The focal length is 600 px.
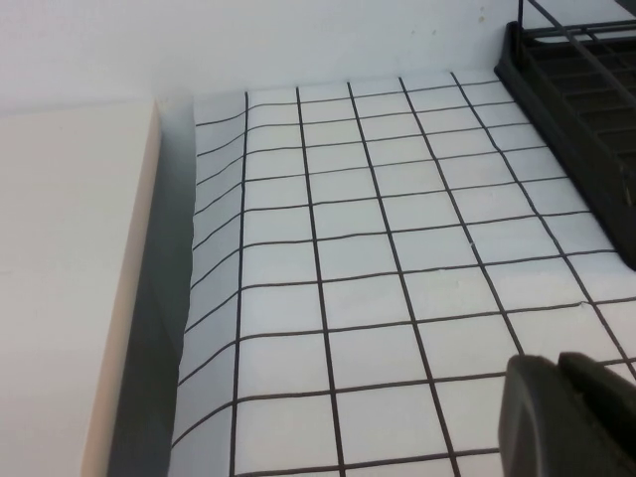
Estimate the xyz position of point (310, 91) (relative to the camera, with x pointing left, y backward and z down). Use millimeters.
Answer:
(9, -579, -146)

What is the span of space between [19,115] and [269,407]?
43.2 cm

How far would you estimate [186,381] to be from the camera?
1.064 ft

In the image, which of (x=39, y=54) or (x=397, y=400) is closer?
(x=397, y=400)

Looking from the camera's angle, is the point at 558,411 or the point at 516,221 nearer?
the point at 558,411

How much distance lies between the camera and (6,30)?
0.533m

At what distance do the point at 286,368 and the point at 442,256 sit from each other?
0.126 metres

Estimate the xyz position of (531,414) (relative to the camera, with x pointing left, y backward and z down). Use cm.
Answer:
(-3.3, -9.6, 2.7)

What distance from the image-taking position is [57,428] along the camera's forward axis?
302mm

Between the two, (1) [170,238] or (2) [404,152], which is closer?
(2) [404,152]

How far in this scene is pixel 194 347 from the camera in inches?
13.49

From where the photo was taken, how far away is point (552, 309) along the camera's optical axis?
1.108 ft

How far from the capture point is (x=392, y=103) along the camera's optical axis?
21.58 inches

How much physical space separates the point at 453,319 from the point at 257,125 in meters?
0.276

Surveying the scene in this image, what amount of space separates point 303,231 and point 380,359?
0.400 ft

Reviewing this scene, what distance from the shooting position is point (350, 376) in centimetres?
31.1

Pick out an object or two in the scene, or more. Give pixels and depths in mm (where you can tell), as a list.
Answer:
- gridded table [368,248]: 390 mm
- pale raised ledge [70,278]: 390 mm
- rack [586,118]

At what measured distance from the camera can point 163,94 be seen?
58.1cm
